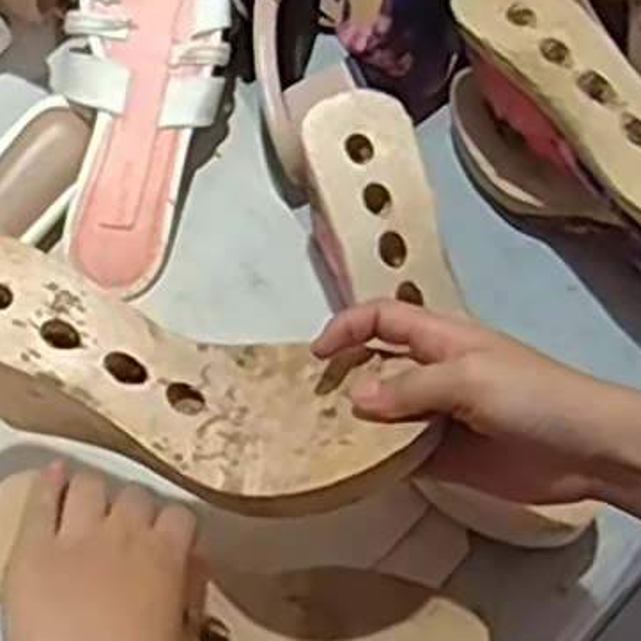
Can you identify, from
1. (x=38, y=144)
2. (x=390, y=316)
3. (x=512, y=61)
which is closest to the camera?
(x=390, y=316)

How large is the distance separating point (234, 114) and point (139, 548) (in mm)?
333

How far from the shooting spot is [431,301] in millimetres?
604

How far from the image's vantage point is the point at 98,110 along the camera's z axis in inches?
26.00

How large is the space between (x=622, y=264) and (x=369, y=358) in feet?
0.669

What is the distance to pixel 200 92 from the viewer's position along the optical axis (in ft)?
2.170

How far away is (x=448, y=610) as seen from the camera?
21.55 inches

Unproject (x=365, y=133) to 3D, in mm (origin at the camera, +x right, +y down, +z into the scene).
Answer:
(24, -100, 609)

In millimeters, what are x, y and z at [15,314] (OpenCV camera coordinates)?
(-132, -3, 490)

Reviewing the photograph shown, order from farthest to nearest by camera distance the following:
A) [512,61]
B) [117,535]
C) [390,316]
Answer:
[512,61], [390,316], [117,535]

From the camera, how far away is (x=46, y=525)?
0.462 metres

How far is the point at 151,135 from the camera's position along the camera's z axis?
2.154ft

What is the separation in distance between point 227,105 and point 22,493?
12.27 inches

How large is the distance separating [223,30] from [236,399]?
0.863 feet

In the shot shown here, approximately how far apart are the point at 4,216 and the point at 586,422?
0.367m

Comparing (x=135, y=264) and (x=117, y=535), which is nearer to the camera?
(x=117, y=535)

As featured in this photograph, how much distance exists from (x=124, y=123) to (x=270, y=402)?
0.748 feet

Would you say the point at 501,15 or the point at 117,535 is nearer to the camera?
the point at 117,535

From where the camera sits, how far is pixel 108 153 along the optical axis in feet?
2.137

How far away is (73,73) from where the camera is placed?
0.669m

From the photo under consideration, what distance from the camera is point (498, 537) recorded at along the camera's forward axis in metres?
0.576

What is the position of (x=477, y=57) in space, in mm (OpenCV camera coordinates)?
(87, -145, 630)

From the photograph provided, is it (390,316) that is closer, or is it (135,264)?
(390,316)
